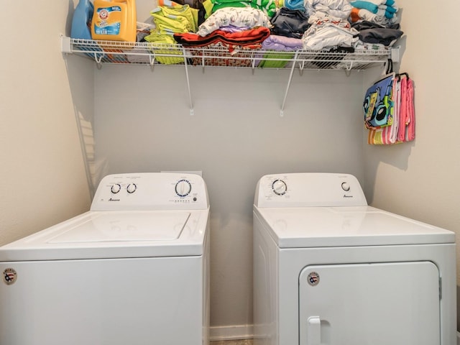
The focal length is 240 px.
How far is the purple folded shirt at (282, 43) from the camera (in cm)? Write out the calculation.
Endpoints: (262, 42), (302, 46)
True span ≈ 22.7 cm
Span in the image = √((302 − 262)² + (46 − 42)²) = 40 px
Depth = focal length × true span ÷ span in the image = 240 × 22.7 ÷ 40 = 136.2 cm
